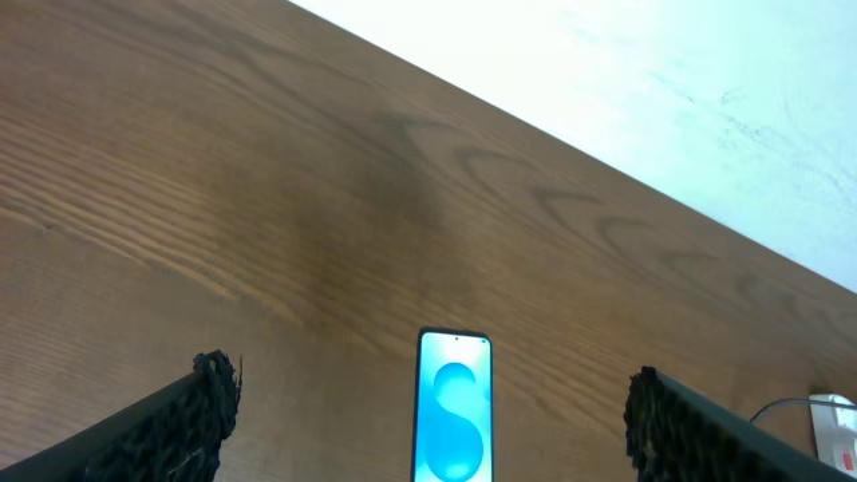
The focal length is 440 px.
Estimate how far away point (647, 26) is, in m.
0.433
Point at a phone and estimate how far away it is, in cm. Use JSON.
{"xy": [453, 394], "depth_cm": 40.3}
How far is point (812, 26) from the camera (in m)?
0.393
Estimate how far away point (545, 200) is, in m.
0.543
